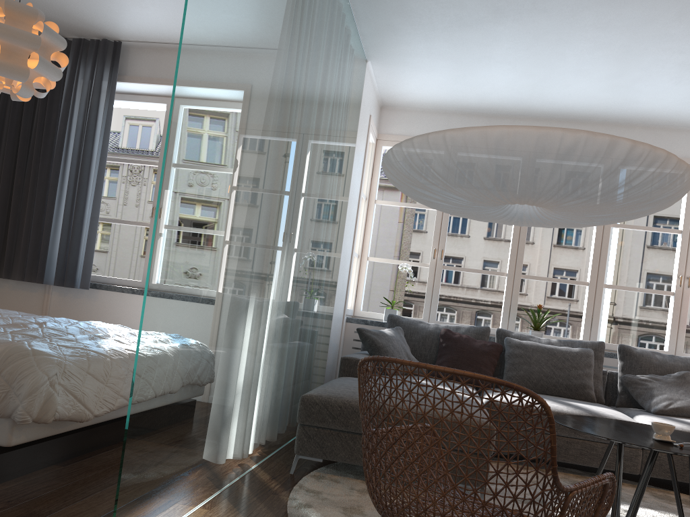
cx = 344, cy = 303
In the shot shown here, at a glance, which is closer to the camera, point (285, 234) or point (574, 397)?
point (285, 234)

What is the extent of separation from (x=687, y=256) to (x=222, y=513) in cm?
449

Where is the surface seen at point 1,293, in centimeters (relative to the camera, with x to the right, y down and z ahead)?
(-291, -8, 503)

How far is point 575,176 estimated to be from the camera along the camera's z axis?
2.41m

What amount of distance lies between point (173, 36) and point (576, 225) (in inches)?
133

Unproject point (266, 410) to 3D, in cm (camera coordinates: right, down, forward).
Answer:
(-41, 56, 309)

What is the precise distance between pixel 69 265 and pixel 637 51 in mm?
4410

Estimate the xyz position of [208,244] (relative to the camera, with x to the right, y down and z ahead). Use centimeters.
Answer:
(-48, -21, 211)

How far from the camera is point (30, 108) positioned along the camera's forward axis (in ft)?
16.0

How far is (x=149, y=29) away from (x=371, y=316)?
2946mm

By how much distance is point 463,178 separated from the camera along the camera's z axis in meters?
2.62

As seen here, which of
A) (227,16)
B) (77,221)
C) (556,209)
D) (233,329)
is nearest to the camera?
(227,16)

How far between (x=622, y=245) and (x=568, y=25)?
5292 cm

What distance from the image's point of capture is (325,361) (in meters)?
4.50

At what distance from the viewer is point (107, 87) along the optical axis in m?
4.80

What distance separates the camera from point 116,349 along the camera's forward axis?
2829 millimetres

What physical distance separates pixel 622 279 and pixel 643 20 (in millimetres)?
52488

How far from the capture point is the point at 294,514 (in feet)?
7.77

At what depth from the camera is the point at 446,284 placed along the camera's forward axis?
61184 millimetres

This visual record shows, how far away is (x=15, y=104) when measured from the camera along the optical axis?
492cm

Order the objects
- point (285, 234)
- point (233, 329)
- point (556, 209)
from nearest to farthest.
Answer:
point (233, 329)
point (556, 209)
point (285, 234)

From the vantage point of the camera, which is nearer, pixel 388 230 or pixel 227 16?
pixel 227 16

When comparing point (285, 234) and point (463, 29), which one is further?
point (463, 29)
